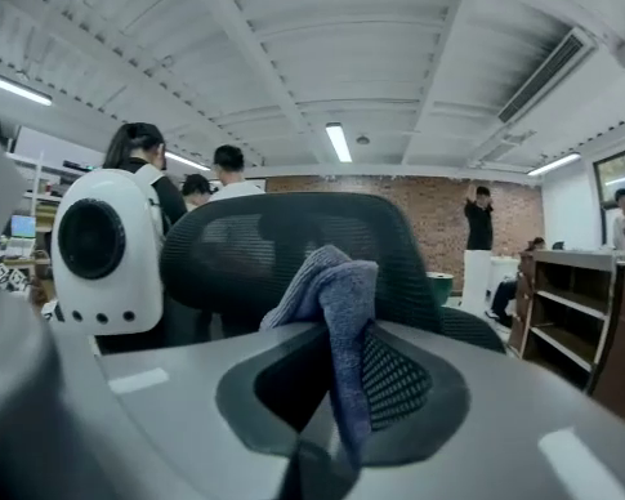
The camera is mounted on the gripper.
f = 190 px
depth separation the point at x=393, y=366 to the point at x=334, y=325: 2.4 cm
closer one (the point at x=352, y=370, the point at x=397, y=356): the point at x=397, y=356
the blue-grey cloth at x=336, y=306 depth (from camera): 9.5 cm
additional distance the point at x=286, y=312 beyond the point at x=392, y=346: 2.9 cm
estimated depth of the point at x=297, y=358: 7.8 cm
